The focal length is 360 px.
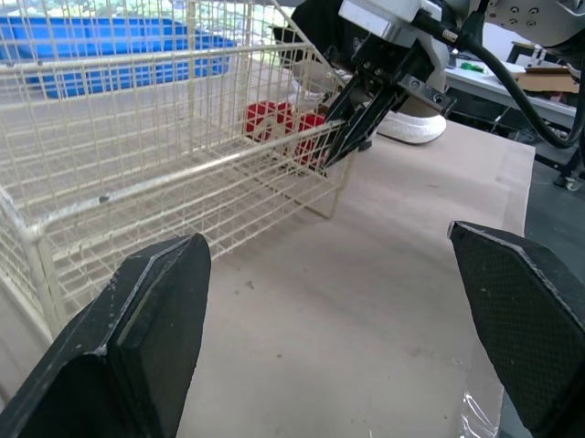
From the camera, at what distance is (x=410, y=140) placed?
1.771ft

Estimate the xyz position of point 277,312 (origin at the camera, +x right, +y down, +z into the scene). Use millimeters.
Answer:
(-11, 62, 240)

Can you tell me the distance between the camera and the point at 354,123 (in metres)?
0.302

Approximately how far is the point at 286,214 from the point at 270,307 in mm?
108

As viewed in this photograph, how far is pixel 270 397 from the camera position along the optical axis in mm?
192

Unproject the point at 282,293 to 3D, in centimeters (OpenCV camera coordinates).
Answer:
(-0.8, 5.3, 25.5)

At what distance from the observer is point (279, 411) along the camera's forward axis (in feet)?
0.611

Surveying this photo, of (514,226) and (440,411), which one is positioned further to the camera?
(514,226)

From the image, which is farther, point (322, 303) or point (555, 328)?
point (322, 303)

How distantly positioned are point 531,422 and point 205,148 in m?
0.380

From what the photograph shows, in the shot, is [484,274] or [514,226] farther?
[514,226]

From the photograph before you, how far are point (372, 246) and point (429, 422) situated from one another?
0.488 ft

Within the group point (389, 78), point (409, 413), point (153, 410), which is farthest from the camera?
point (389, 78)

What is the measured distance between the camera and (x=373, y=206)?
36.9 cm

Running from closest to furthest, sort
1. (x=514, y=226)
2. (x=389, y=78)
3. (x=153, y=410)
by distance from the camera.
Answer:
(x=153, y=410), (x=389, y=78), (x=514, y=226)

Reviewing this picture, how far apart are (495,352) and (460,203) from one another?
0.361 meters

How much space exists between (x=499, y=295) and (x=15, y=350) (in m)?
0.230

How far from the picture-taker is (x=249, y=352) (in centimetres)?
21.2

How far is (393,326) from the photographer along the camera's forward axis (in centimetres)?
24.5

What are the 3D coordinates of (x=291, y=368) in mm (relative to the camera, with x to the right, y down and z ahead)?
(-2, 86, 207)

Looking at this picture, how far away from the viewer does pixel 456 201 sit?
16.14 inches

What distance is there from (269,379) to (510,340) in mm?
153

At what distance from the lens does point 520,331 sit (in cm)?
7.0
